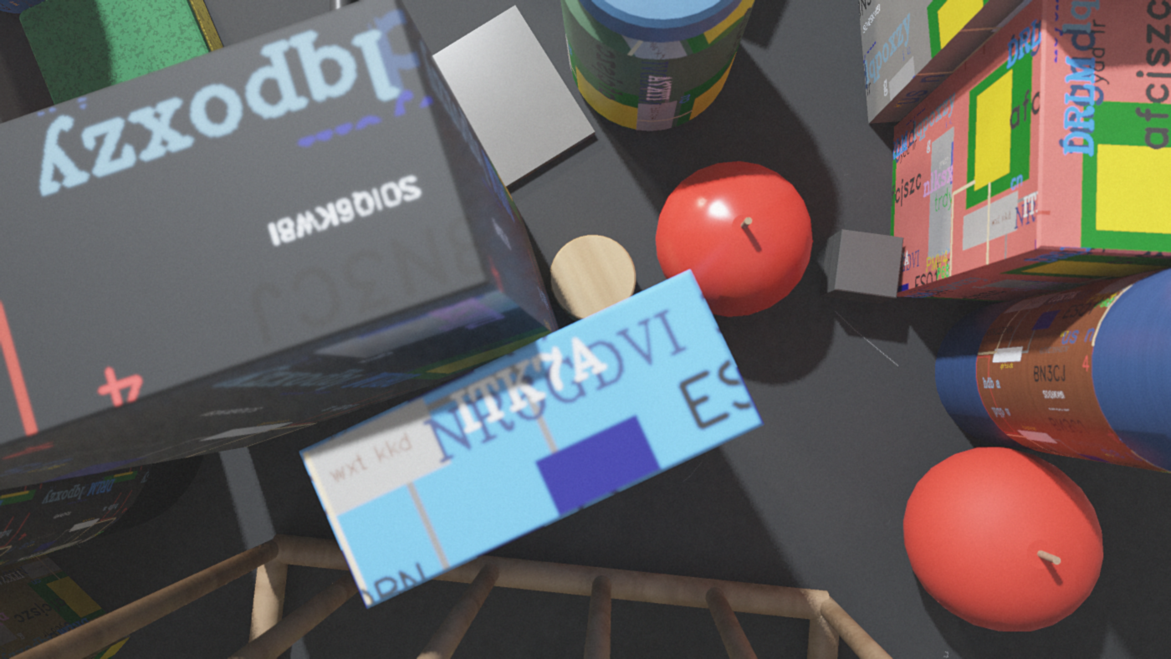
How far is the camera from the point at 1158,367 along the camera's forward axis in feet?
0.680

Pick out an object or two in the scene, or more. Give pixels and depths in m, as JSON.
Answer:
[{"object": "box", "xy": [530, 438], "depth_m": 0.167}, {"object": "tile", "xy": [513, 96], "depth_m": 0.359}]

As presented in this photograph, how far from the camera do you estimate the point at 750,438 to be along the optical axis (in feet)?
1.147

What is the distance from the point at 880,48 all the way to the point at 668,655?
0.265m

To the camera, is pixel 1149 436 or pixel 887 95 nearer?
pixel 1149 436

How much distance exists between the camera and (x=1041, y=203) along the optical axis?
0.745 ft

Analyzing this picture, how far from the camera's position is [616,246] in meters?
0.324

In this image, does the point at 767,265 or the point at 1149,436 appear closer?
the point at 1149,436

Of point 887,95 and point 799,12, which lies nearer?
point 887,95

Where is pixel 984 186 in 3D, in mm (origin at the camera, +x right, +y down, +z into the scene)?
(127, -45, 262)

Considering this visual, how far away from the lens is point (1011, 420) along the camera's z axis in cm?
29.2

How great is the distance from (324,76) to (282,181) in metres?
0.021

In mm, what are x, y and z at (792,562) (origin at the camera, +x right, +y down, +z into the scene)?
(87, 98, 346)

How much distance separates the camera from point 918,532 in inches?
12.08

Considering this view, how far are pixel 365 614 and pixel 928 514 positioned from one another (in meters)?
0.231

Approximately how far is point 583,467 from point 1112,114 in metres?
0.181

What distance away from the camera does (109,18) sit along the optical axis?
345 millimetres

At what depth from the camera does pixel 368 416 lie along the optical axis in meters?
0.356
